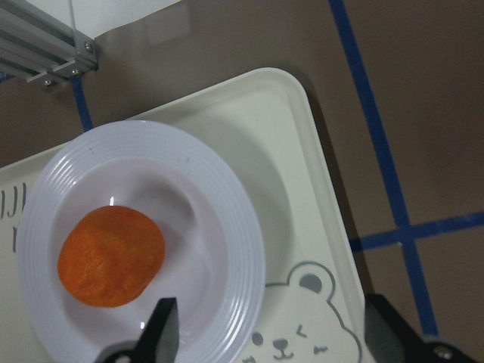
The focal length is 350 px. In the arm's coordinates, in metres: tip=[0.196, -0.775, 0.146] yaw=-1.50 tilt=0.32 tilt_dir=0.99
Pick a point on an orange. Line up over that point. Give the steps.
Orange: at (111, 256)
Going straight down, the gripper lands at: (298, 270)
Gap right in the image ≈ -0.116 m
Gap up in the image ≈ 0.016 m
Image right, in the arm's axes = (cos(yaw), sin(yaw)) = (cos(-1.50), sin(-1.50)) = (0.071, -0.997)
Image up, in the arm's axes = (-sin(yaw), cos(yaw)) = (0.997, 0.071)
Move = gap right · image right + gap up · image up = -0.116 · (0.071, -0.997) + 0.016 · (0.997, 0.071) = (0.008, 0.117) m
Goal = tip + move = (0.196, -0.775) + (0.008, 0.117) = (0.204, -0.658) m
Distance to move = √(0.008² + 0.117²) = 0.117 m
Lined up to begin with (within 0.02 m)? 0.117 ≥ 0.02, so no
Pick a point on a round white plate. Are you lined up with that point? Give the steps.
Round white plate: at (147, 166)
Going straight down, the gripper lands at: (298, 270)
Gap right in the image ≈ -0.113 m
Gap up in the image ≈ 0.082 m
Image right, in the arm's axes = (cos(yaw), sin(yaw)) = (cos(-1.50), sin(-1.50)) = (0.071, -0.997)
Image up, in the arm's axes = (-sin(yaw), cos(yaw)) = (0.997, 0.071)
Move = gap right · image right + gap up · image up = -0.113 · (0.071, -0.997) + 0.082 · (0.997, 0.071) = (0.074, 0.118) m
Goal = tip + move = (0.196, -0.775) + (0.074, 0.118) = (0.270, -0.657) m
Distance to move = √(0.074² + 0.118²) = 0.139 m
Lined up (within 0.02 m)? 0.139 ≥ 0.02, so no
